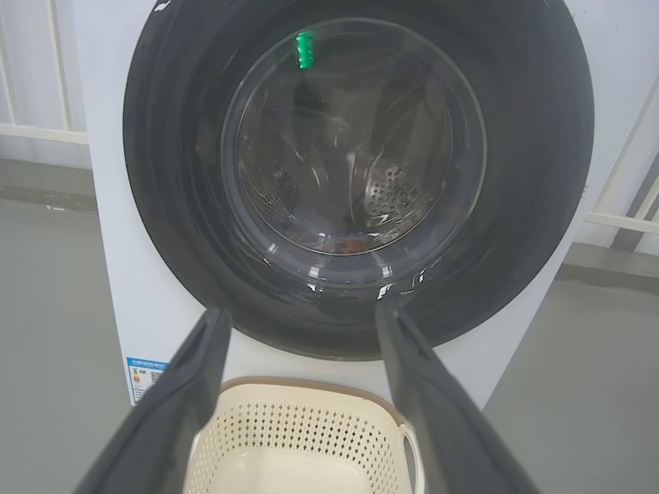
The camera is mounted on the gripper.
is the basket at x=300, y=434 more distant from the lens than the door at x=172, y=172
yes

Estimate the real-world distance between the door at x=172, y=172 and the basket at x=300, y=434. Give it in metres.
approximately 0.423 m

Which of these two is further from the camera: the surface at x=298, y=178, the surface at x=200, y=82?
the surface at x=298, y=178

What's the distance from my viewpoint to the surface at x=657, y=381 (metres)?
approximately 0.848 m

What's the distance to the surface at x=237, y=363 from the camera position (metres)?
approximately 0.520 m

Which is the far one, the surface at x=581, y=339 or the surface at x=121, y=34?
the surface at x=581, y=339

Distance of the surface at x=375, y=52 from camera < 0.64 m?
yes

